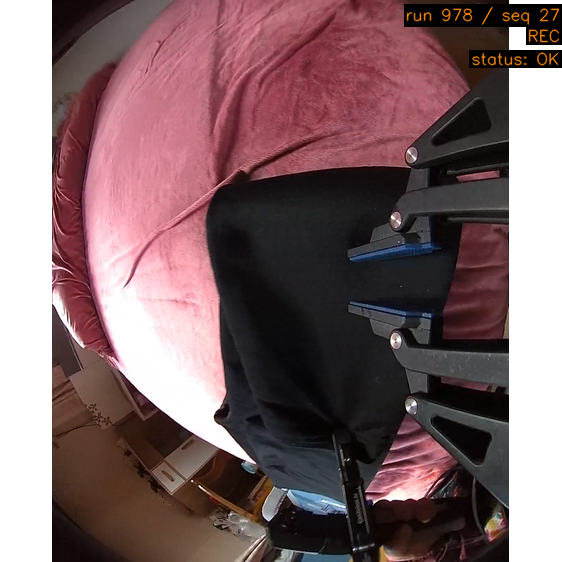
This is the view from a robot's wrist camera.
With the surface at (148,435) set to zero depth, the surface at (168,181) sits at -39 inches.
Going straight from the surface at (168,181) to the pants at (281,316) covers 9 inches.
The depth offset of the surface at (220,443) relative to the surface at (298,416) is 8 inches.
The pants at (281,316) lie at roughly 7 inches from the camera.
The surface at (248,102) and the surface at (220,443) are 25 inches apart.
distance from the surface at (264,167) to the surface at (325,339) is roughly 6 inches
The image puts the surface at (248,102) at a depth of 6 inches.
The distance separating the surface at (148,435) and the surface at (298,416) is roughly 81 inches.
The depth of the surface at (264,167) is 7 inches.
